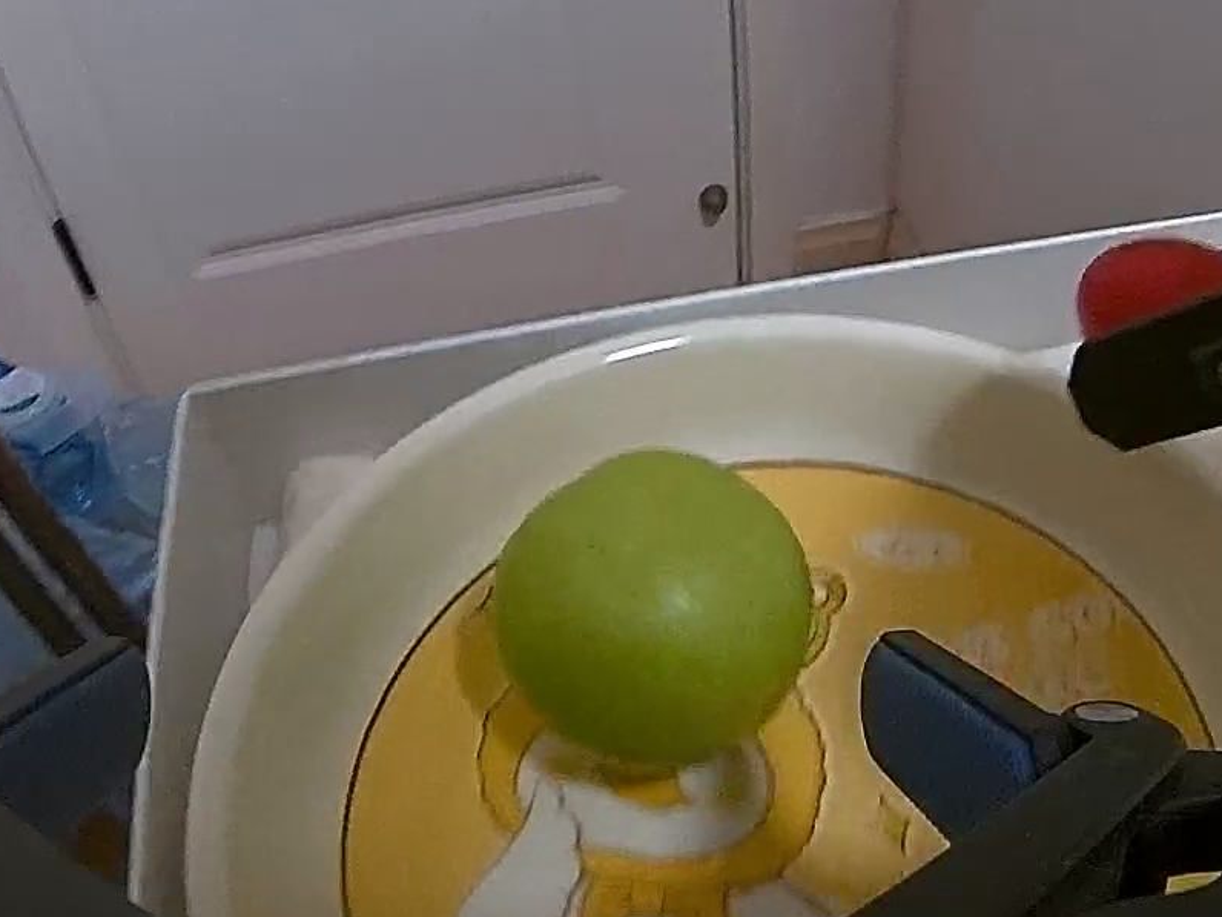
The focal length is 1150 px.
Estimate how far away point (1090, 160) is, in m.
0.84
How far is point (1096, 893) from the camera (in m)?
0.07
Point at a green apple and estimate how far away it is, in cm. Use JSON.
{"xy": [653, 595], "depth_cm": 17.5}
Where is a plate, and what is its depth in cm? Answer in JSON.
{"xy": [379, 802], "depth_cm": 20.1}
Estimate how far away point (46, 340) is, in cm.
128.9
